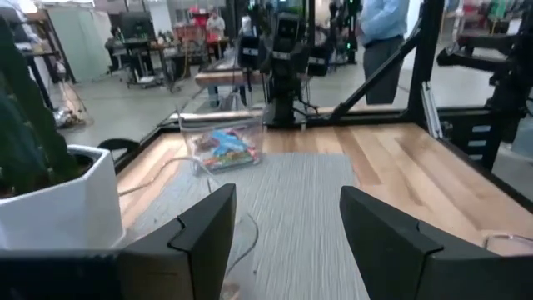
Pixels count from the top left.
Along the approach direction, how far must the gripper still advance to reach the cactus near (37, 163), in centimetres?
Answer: 17.9 cm
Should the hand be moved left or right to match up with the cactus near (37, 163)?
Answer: left
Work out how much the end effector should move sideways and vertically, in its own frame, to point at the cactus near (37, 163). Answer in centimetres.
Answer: left: 26.9 cm, then down: 5.9 cm
